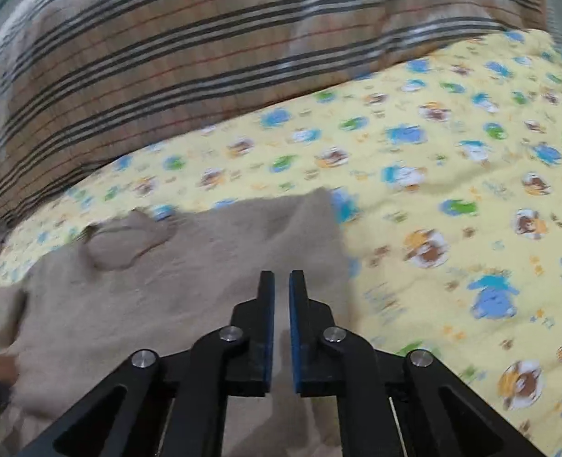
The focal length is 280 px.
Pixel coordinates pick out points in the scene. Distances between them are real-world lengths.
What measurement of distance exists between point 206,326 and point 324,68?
1.042 ft

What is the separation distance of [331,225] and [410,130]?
0.422 ft

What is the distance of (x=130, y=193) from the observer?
32.1 cm

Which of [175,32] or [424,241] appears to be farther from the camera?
[175,32]

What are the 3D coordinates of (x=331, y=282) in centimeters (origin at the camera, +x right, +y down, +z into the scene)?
(3.1, 3.3, 17.1)

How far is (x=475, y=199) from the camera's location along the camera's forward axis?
0.580ft

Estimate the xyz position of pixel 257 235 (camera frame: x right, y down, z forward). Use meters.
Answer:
(-0.019, 0.006, 0.223)

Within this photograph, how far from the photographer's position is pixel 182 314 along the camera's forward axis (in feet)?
0.677

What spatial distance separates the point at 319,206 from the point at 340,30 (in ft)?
0.797

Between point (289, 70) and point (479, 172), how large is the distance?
0.829 feet

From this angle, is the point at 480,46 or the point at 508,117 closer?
the point at 508,117

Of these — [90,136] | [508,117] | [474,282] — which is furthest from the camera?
[90,136]

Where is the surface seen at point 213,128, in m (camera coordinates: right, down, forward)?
(-0.088, -0.130, 0.347)

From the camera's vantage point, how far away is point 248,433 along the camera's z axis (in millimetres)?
124

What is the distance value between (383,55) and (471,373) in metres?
0.360

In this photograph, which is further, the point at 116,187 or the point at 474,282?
the point at 116,187

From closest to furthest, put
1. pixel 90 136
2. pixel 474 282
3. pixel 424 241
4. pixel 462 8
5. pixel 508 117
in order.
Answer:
pixel 474 282
pixel 424 241
pixel 508 117
pixel 462 8
pixel 90 136

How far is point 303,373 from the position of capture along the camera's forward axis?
68 millimetres

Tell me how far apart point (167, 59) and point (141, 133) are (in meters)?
0.118

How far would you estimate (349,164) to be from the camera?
242 millimetres

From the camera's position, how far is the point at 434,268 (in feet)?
0.532

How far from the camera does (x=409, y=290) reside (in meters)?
0.161

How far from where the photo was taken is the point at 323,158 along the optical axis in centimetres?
26.3
